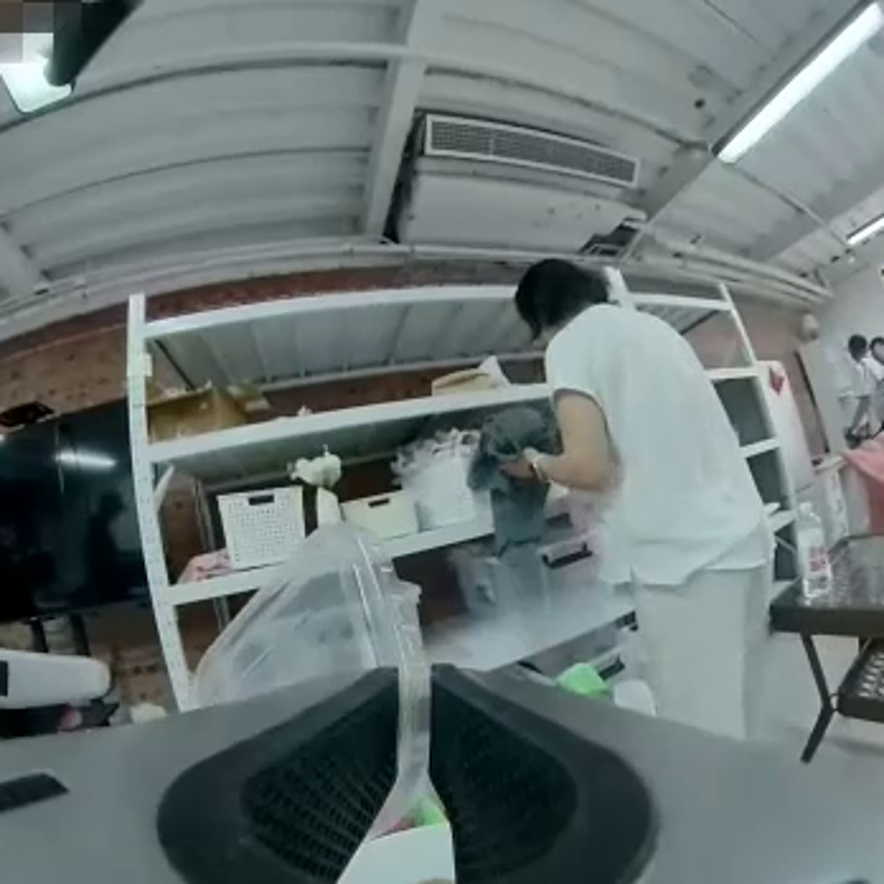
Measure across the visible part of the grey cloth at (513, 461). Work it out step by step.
Actual size ≈ 43.3 cm
Opposite edges: (498, 552), (523, 407)
Size in the image = √((523 − 498)² + (552 − 407)²) = 147 px
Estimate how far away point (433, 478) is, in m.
1.286
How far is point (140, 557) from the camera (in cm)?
110.3
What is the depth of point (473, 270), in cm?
215.9
